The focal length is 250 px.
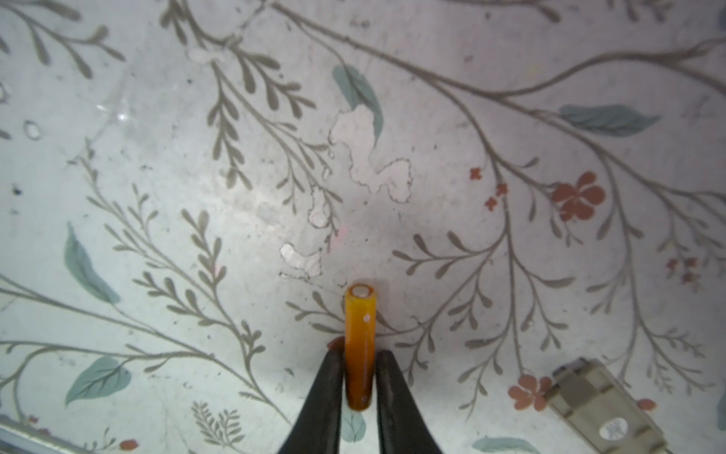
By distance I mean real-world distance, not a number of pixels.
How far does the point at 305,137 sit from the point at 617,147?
0.093 m

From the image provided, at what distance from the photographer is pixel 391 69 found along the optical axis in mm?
70

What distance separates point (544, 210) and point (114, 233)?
0.139 metres

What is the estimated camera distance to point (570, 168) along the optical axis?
77mm

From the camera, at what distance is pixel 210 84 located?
71 mm

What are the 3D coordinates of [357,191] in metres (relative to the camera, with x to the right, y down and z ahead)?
(-0.001, -0.009, 0.079)

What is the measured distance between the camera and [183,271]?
3.38 inches

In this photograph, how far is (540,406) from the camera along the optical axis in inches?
4.03

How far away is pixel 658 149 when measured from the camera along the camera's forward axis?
0.247ft

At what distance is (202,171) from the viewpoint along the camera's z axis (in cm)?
7.7

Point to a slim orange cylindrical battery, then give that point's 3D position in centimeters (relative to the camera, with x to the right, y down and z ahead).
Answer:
(360, 326), at (0.0, 3.2, 8.3)

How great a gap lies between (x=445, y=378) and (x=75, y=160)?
0.142 m

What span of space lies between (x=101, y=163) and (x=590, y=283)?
162 millimetres

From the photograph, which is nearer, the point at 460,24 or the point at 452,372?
the point at 460,24

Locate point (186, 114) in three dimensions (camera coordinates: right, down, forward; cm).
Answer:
(-5.0, -2.9, 7.3)

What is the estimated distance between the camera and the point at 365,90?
0.071 meters
